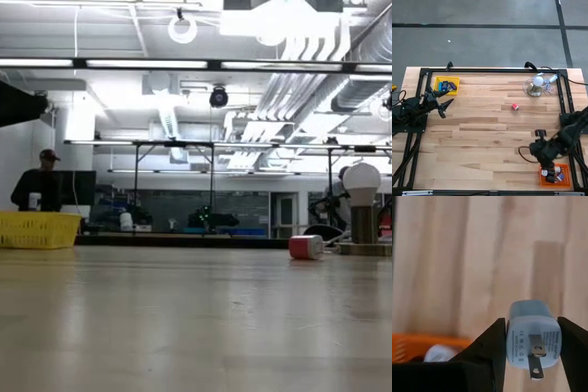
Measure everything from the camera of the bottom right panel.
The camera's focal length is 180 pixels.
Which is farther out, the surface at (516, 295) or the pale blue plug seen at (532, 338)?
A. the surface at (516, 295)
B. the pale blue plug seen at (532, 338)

A

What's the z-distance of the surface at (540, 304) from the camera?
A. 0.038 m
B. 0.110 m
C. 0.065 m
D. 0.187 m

B

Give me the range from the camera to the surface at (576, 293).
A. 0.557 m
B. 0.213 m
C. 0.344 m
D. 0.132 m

B

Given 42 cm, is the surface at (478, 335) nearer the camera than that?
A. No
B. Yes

B

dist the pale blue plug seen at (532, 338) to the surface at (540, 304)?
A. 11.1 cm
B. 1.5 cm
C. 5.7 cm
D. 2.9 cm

D

